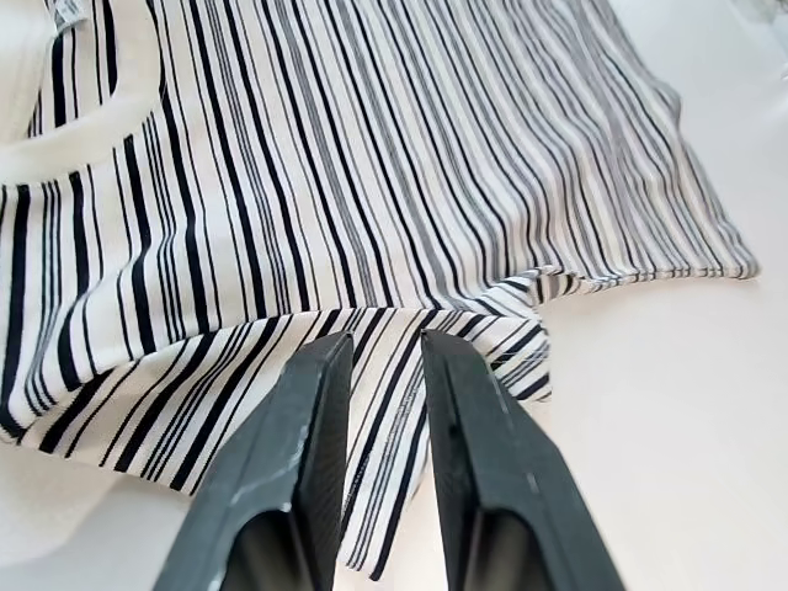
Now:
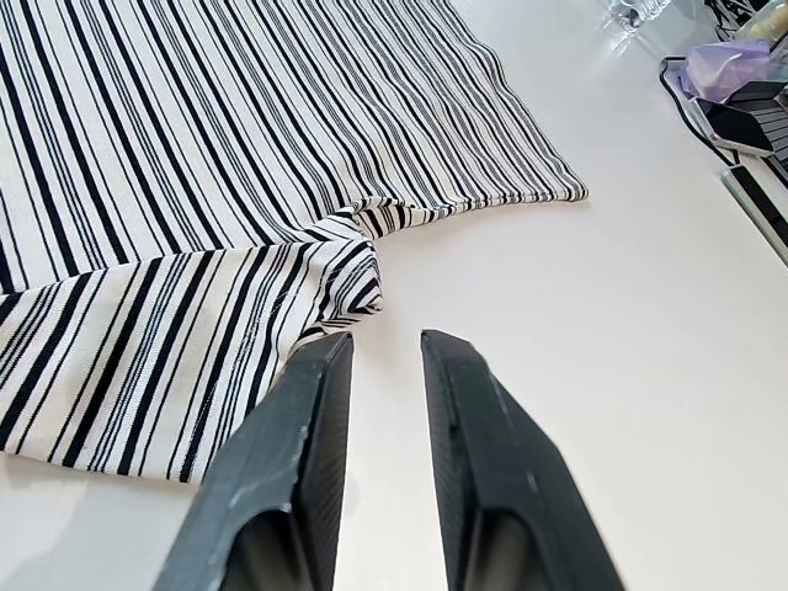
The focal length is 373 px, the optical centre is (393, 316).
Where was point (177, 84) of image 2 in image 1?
[366, 122]
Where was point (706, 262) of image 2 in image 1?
out of view
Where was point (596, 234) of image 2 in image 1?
[766, 324]
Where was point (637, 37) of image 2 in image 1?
out of view
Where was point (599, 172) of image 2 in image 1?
[775, 248]
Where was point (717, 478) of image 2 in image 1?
out of view
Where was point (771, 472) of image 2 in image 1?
out of view
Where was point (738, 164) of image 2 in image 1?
out of view
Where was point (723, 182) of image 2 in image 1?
out of view
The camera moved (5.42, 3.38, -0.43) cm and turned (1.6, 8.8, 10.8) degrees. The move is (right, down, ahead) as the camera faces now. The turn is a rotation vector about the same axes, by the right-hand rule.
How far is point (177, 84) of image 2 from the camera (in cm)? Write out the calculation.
Match in image 1: (366, 122)
Lens distortion: small
With the camera's turn undone = (366, 122) rotated by (-1.6, -8.8, -10.8) degrees = (272, 143)
Shift in x = 272 - 177 = 95 px
Pixels from centre = 272 - 393 = -121 px
Depth = (focal length · move right - pixels from centre · move ahead) / shift = (373 · 5.42 - (-121) · (-0.43)) / 95 = (2021.66 - 52.03) / 95 = 1969.63 / 95 = 20.7 cm
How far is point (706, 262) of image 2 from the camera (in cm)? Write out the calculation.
Match in image 1: out of view, so can't triangulate
Depth by eye ≈ 35.7 cm
